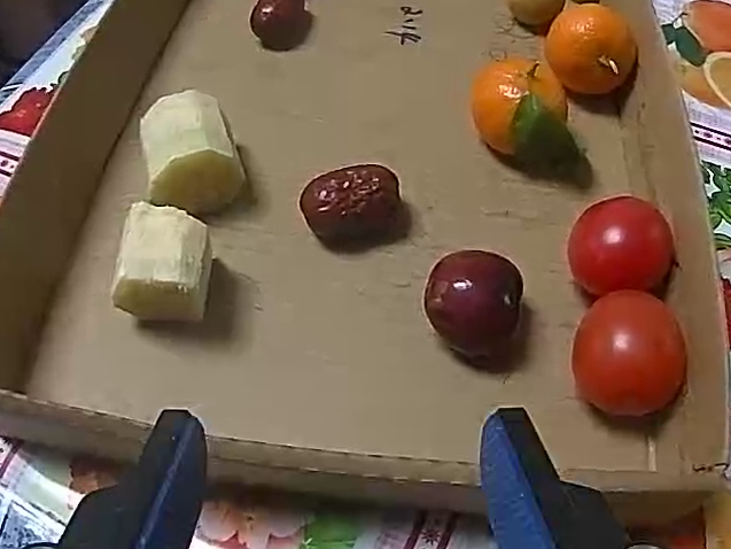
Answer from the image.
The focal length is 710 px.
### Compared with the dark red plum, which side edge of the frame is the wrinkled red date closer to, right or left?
left

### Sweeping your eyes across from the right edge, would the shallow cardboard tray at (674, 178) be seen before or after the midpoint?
before

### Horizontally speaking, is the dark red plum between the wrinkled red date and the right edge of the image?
yes

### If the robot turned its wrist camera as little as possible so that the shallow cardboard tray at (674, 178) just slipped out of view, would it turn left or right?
left

